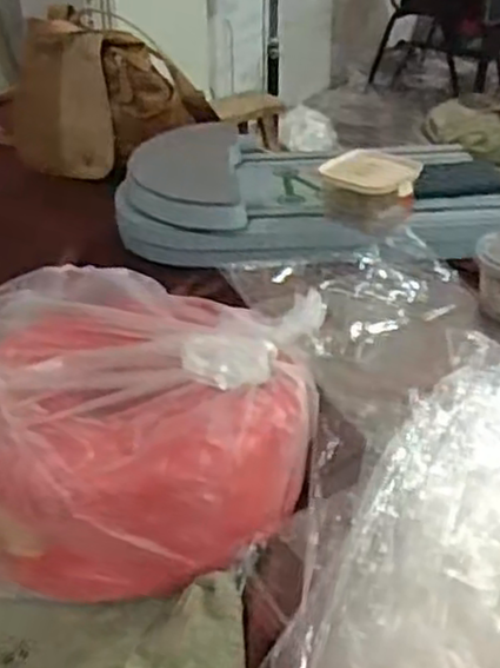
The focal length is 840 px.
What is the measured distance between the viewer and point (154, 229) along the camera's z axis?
40.76 inches

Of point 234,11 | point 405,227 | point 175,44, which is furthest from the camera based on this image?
point 234,11

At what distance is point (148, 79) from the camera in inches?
50.09

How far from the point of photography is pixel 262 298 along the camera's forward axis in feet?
3.087

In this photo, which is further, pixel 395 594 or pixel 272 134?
pixel 272 134

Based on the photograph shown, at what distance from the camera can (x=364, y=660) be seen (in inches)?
21.94

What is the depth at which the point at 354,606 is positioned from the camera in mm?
581

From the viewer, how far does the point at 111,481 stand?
1.903ft

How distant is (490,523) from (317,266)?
16.84 inches

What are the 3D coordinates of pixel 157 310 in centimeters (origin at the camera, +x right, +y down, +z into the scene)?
(-7.9, -2.0, 71.1)

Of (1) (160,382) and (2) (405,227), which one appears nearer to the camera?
(1) (160,382)

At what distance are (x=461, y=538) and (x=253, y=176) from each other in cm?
65.7

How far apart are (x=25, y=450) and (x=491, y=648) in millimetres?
333

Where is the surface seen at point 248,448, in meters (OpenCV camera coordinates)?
(-0.001, 0.084, 0.628)

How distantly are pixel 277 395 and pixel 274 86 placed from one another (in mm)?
1962

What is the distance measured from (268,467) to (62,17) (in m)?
0.862

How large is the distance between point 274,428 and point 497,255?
0.441 metres

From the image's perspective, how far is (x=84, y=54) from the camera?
1.225 m

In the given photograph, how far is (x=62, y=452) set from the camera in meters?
0.594

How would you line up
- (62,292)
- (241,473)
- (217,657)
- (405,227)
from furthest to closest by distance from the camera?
(405,227) → (62,292) → (241,473) → (217,657)

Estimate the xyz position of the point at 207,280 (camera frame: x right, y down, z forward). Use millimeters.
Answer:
(-49, -61, 970)

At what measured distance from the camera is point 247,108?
88.43 inches

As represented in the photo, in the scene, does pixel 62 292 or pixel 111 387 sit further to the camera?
pixel 62 292
